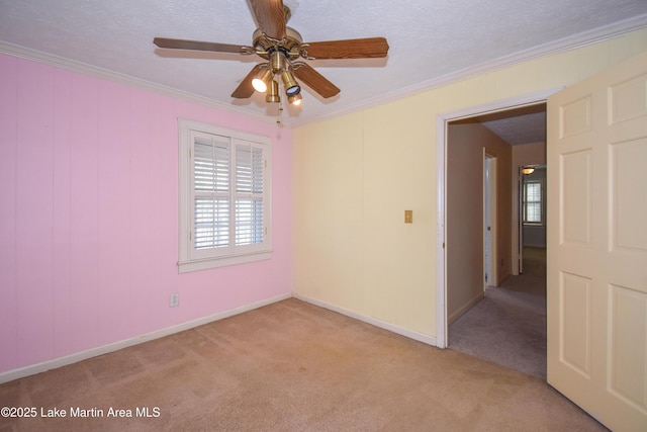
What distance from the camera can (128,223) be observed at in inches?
105

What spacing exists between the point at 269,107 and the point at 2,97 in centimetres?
218

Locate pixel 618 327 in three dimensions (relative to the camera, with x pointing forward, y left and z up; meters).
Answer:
(1.62, -1.69, -0.64)

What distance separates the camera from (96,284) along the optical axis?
8.17 ft

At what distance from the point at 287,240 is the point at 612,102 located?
3.46 m

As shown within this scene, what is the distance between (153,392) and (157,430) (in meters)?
0.41

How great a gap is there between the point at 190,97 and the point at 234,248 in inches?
68.1

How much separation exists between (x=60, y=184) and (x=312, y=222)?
2559 mm

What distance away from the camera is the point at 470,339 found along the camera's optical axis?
2.80m

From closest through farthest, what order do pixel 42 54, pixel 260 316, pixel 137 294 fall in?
pixel 42 54
pixel 137 294
pixel 260 316

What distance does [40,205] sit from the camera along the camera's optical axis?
223 centimetres

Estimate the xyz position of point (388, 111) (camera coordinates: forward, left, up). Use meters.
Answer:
(3.00, -0.69, 1.11)

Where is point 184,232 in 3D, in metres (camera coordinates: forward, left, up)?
(3.00, 1.48, -0.17)

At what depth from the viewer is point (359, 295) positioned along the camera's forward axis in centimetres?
331

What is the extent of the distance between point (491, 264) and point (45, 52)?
19.4 feet

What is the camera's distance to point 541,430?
1.64m

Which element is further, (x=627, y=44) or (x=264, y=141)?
(x=264, y=141)

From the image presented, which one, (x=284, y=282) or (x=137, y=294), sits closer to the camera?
(x=137, y=294)

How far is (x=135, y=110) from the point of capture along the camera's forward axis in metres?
2.68

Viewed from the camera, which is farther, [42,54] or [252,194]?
[252,194]

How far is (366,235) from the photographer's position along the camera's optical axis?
324cm

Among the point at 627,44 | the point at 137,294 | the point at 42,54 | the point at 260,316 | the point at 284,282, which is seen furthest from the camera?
the point at 284,282

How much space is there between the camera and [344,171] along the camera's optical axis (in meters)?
3.45
